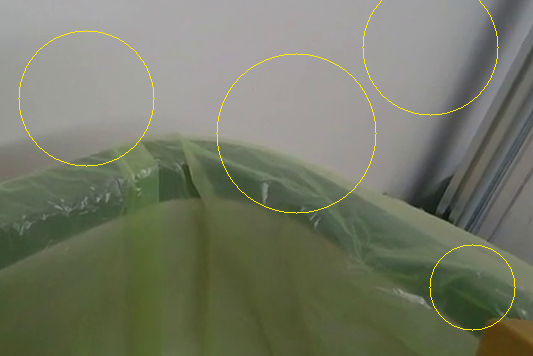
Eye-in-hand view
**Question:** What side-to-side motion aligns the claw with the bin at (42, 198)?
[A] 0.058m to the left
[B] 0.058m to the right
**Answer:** [A]

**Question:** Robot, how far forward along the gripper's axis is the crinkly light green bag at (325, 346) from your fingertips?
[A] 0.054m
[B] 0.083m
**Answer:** [B]

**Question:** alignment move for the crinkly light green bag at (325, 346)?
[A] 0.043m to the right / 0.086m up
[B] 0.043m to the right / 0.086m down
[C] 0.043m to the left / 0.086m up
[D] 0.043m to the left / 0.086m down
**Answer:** [B]

